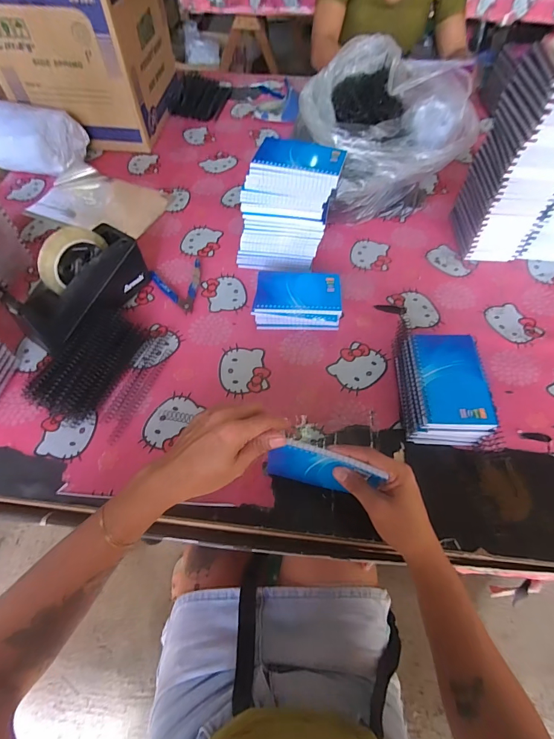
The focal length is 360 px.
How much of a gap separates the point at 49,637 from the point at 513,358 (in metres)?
0.655

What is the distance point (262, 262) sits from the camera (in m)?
0.645

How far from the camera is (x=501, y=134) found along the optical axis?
0.545 metres

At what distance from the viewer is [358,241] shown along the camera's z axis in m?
0.699

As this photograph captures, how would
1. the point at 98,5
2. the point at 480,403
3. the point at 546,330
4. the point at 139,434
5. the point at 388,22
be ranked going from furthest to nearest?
the point at 388,22 → the point at 98,5 → the point at 546,330 → the point at 139,434 → the point at 480,403

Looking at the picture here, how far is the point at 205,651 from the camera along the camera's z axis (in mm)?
488

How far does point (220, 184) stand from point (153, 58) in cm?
35.2

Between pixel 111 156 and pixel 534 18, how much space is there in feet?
6.717

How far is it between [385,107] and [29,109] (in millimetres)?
727

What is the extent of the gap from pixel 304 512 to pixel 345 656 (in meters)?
0.201

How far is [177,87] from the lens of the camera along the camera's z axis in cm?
95.5

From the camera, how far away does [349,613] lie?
0.481 metres

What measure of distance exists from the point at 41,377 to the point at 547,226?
0.832m

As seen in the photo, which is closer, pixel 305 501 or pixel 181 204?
pixel 305 501

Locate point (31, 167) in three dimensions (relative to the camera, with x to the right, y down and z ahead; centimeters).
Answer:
(-52.3, -43.0, 77.5)

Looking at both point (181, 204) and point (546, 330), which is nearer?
point (546, 330)

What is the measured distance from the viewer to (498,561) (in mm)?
422

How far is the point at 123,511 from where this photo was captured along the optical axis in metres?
0.342

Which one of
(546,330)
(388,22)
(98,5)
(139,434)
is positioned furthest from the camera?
(388,22)

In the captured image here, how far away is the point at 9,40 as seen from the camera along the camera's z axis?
0.711 meters

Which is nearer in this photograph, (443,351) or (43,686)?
(443,351)

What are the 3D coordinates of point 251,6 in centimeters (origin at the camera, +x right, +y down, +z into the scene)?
(-11.2, -162.5, 162.9)

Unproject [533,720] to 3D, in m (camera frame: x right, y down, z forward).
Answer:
(0.232, 0.318, 0.330)
